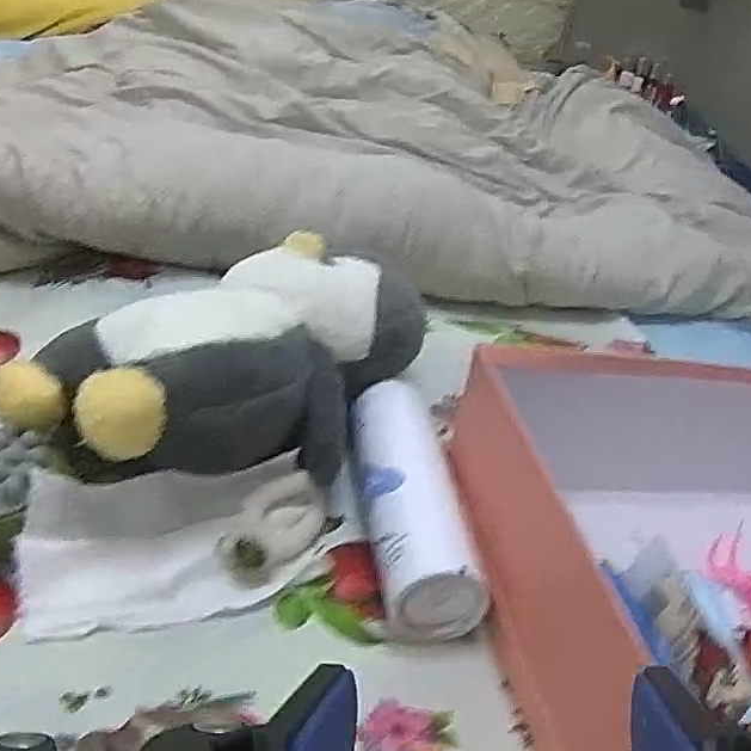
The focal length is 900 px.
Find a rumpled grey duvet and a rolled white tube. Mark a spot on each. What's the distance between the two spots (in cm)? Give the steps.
Rumpled grey duvet: pixel (260, 148), depth: about 78.7 cm
Rolled white tube: pixel (416, 518), depth: about 52.0 cm
Gap across the image: about 37.9 cm
Depth gap = 78.7 - 52.0 = 26.7 cm
Distance = sqrt(gap across the image^2 + depth gap^2) = sqrt(37.9^2 + 26.7^2) = 46.4 cm
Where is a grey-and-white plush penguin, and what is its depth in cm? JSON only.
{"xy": [237, 375], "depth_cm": 48.9}
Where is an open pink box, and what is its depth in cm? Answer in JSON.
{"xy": [547, 590], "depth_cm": 46.3}
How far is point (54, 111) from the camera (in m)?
0.835
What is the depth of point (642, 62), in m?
2.131
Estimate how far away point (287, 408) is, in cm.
52.3
